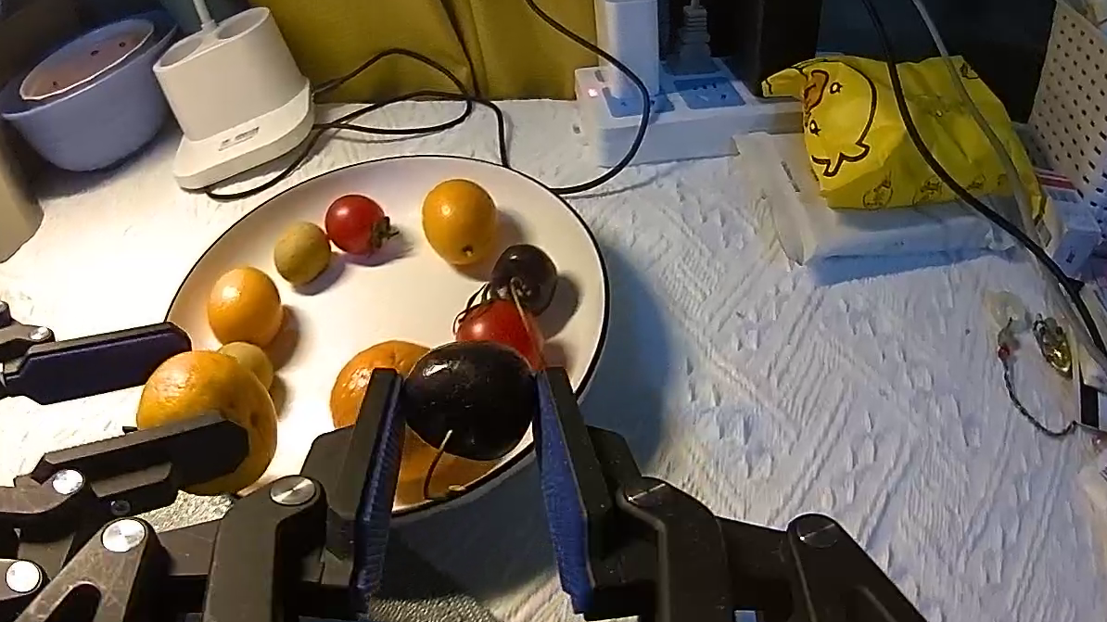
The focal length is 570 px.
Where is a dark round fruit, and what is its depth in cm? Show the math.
Location: (472, 395)
Endpoints: (469, 342), (469, 458)
Size in the image = 458 - 342 = 116 px
Real size: about 2.5 cm
Depth = focal length * real size / size in the image = 570 * 2.5 / 116 = 12.3 cm
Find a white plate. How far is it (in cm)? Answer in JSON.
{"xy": [410, 294], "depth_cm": 24.2}
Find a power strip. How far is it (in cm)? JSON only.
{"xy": [698, 110], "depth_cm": 27.9}
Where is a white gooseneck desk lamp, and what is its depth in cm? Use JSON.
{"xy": [235, 89], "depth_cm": 34.9}
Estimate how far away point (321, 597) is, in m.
0.065
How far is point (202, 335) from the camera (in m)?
0.221
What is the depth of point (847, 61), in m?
0.216
